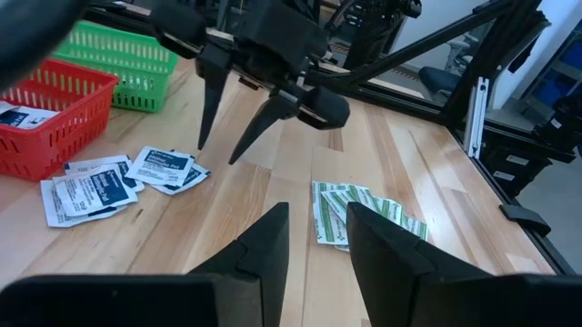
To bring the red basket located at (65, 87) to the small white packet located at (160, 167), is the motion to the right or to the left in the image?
Right.
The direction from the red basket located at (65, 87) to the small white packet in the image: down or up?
Down.
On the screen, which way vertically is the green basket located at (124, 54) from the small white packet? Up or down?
Up.
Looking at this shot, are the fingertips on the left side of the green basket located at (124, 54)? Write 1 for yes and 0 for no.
0
